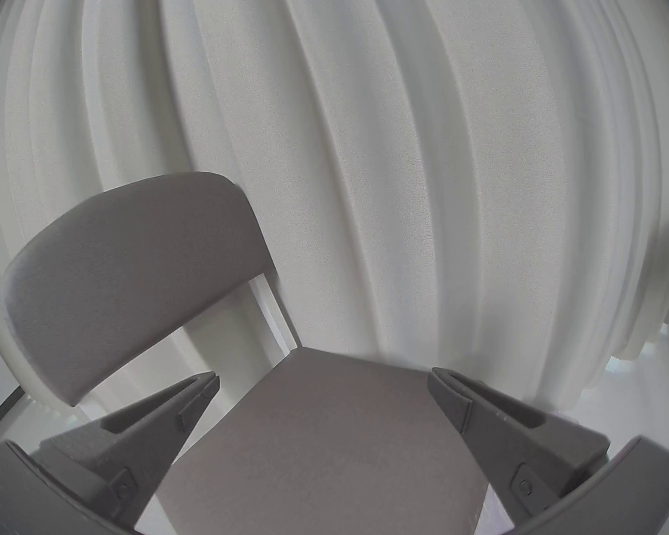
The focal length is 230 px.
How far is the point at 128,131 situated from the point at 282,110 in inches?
10.07

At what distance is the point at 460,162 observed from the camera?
28.4cm

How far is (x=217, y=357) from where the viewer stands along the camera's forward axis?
0.420 meters

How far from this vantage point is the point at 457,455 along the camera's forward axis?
20.2 centimetres

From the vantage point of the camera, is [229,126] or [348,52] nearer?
[348,52]

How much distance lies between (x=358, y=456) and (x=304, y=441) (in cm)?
7.7

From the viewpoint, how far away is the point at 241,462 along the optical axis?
242 mm

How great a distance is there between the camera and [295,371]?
400mm

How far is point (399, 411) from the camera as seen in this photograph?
0.924 feet

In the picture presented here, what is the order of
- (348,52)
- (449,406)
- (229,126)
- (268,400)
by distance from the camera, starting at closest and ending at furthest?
(449,406) → (348,52) → (229,126) → (268,400)

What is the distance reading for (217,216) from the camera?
324 mm

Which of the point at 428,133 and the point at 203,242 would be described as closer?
the point at 428,133

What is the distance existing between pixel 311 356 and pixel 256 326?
0.456 ft

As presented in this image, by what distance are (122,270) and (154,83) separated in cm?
33.3

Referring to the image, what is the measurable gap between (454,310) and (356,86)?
347 millimetres

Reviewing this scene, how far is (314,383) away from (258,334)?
0.605ft

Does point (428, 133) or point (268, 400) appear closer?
point (428, 133)

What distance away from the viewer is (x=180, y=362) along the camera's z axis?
441 millimetres

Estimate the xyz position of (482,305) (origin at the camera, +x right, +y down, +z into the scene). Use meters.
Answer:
(0.288, 0.074, 0.403)

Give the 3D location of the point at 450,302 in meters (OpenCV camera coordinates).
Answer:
(0.171, 0.051, 0.321)

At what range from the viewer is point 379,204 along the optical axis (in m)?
0.312

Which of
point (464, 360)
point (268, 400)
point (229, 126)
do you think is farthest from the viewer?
point (464, 360)

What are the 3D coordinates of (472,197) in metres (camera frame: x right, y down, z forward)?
(0.216, -0.107, 0.321)
